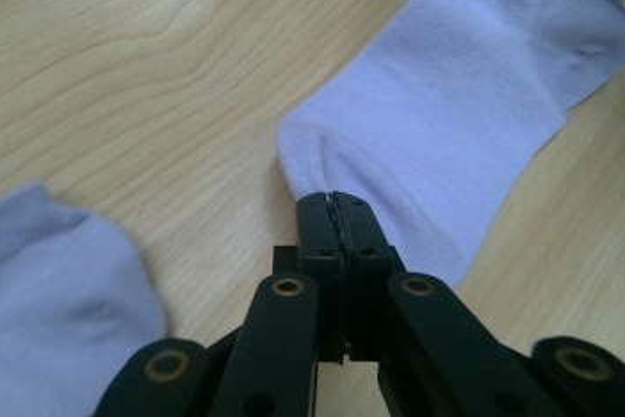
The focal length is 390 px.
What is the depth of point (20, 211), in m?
0.116
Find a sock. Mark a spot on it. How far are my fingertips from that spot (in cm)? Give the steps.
Where the fingertips would meet: pixel (321, 229), depth: about 11.4 cm
Sock: pixel (417, 136), depth: about 15.4 cm
Ahead = object depth - fingertip depth = 15.4 - 11.4 = 4.0 cm
Right of the fingertips: about 4.2 cm
Down from the fingertips: about -3.4 cm
Distance = sqrt(ahead^2 + right^2 + down^2) = sqrt(4.0^2 + 4.2^2 + (-3.4)^2) = 6.7 cm
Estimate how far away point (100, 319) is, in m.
0.115
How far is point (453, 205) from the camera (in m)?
0.140
